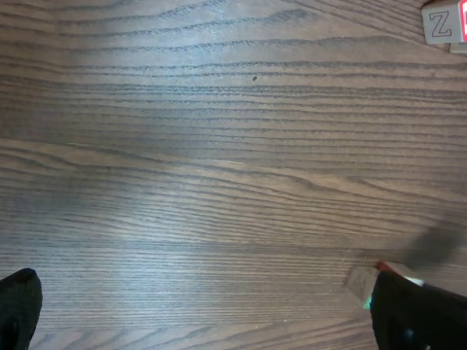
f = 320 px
- Tell me the gap between the fingertips and the block at <456, 18>.
- 10.8 in.
